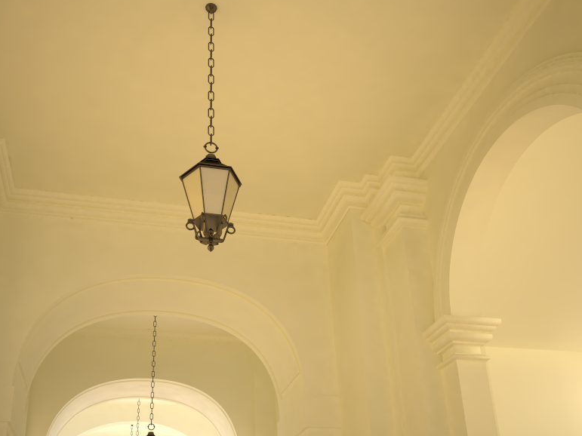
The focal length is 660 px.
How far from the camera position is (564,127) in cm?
832

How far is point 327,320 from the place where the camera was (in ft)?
29.9

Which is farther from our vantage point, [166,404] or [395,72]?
[166,404]

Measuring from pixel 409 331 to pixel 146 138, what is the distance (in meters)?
3.81

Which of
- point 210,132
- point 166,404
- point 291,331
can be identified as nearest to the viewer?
point 210,132

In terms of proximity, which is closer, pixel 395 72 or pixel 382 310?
pixel 395 72

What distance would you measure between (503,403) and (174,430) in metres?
8.60

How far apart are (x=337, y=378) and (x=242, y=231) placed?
2459mm

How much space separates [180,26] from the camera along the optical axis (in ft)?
21.8

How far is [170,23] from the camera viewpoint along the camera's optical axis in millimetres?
6608

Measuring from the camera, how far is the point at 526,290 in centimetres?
1236

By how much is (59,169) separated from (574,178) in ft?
22.4

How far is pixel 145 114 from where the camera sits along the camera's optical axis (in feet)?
25.1

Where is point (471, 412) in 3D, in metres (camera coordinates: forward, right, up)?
(6.59, 1.87, -1.99)

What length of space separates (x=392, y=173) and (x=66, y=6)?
13.8ft

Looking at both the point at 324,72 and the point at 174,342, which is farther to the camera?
the point at 174,342

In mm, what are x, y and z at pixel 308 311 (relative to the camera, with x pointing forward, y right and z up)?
(9117, 241, -1291)

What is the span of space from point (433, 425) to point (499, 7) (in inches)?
164

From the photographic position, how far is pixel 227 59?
7.02 metres

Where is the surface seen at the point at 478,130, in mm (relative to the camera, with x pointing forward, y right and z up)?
(7052, 1939, 886)

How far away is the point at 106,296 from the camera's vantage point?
358 inches

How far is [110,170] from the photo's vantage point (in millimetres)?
8492

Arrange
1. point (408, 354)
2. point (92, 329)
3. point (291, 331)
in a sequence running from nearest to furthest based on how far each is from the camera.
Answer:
point (408, 354) < point (291, 331) < point (92, 329)
